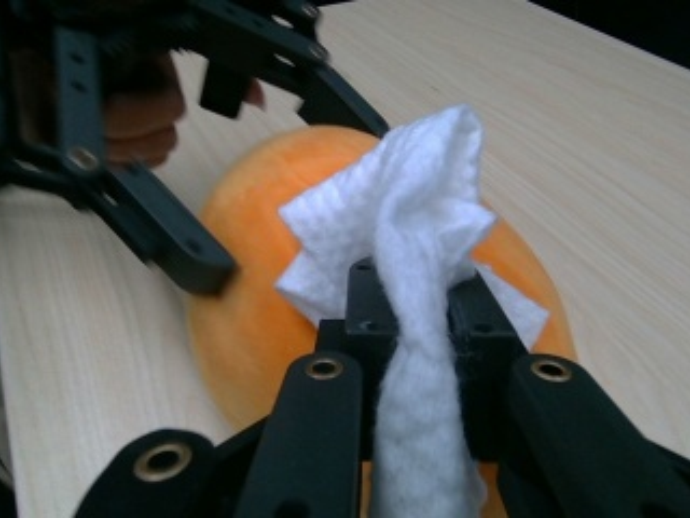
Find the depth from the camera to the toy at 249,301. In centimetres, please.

11.2

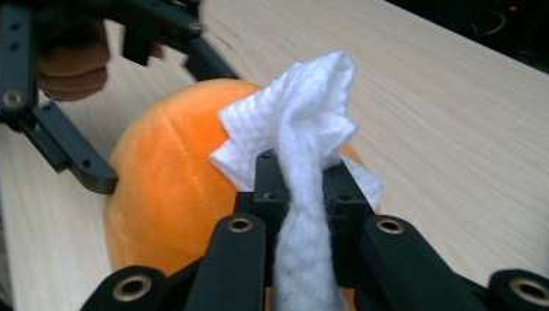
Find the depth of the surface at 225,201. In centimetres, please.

10.4

